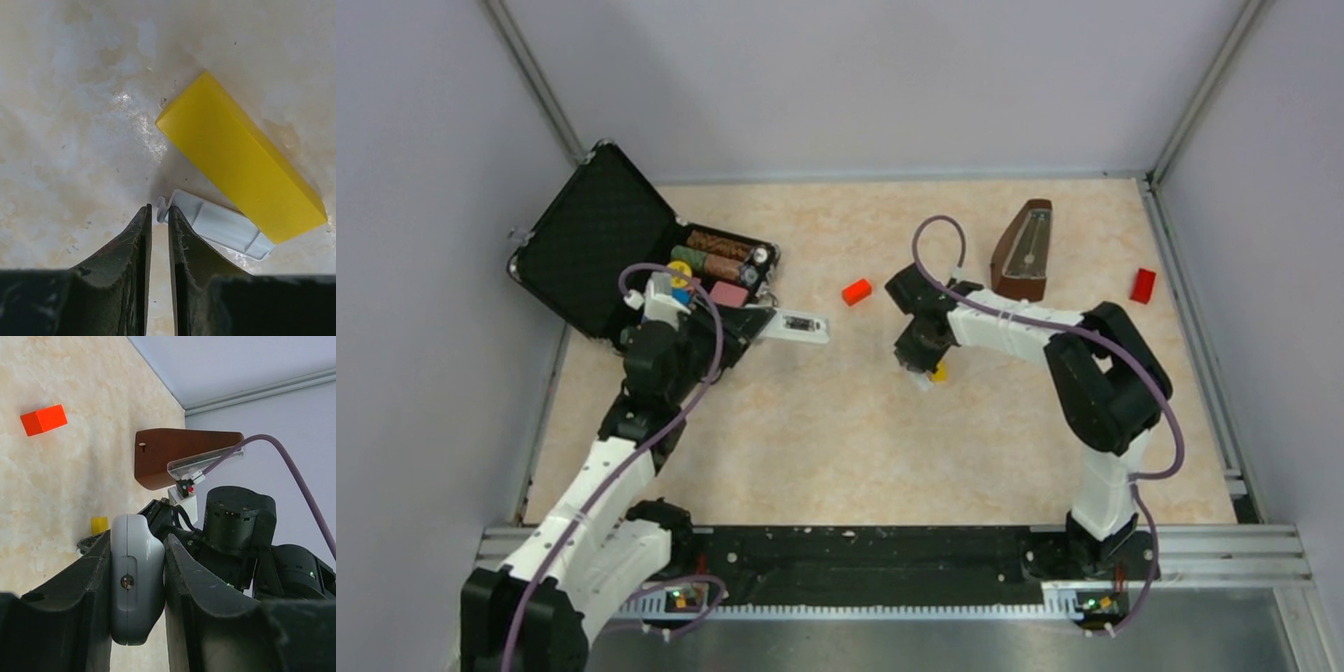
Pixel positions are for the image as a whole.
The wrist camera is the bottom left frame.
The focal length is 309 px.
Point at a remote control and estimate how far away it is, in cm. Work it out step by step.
Position in the image: (136, 594)
Edge pixels: (137, 514), (137, 645)
Apparent size = 645 - 514 = 131 px
Actual size ≈ 4.8 cm
Depth = focal length * actual size / apparent size = 309 * 4.8 / 131 = 11.3 cm
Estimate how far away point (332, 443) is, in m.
0.79
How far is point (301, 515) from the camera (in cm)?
78.3
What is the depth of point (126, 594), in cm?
11.0
